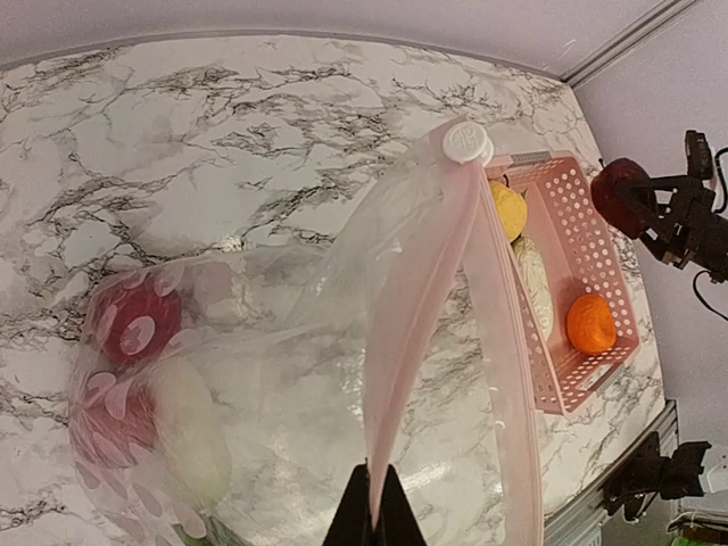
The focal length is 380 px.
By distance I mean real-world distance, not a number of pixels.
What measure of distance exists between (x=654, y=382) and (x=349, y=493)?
30.15 inches

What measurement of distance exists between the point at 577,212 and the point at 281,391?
0.45m

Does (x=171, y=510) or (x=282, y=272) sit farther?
(x=282, y=272)

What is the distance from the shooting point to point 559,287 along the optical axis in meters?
0.50

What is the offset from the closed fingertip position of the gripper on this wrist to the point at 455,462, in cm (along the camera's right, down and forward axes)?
(9.1, 14.6, 28.8)

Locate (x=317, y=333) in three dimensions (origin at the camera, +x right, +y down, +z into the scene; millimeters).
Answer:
(-50, 50, 354)

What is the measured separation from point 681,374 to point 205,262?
2.803 ft

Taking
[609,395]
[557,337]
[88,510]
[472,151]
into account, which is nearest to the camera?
[472,151]

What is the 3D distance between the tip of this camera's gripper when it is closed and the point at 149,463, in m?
0.23

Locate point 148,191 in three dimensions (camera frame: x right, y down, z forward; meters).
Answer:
(-0.211, -0.084, 0.316)

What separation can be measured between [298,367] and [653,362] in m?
0.67

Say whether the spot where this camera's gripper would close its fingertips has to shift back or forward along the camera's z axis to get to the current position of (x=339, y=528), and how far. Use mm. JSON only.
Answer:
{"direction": "back", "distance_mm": 29}

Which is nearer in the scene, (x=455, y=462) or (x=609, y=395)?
(x=455, y=462)

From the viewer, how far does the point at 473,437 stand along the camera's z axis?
39.7 cm

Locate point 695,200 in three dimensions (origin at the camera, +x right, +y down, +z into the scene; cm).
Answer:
(30.0, -7.4, 26.2)

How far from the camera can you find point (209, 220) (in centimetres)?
33.6

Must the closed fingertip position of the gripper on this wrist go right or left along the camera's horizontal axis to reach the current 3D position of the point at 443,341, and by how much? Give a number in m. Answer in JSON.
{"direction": "right", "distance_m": 0.077}

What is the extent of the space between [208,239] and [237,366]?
0.390ft

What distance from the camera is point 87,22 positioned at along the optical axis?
29.1 centimetres

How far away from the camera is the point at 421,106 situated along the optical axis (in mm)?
473

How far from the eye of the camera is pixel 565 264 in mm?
516

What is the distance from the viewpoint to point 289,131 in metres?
0.39

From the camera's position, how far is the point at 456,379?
404 mm

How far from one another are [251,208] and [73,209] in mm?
180

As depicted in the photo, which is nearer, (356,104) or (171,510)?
(171,510)

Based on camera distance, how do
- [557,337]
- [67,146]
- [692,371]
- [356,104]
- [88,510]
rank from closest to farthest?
[88,510] < [67,146] < [356,104] < [557,337] < [692,371]

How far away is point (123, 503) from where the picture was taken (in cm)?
23.0
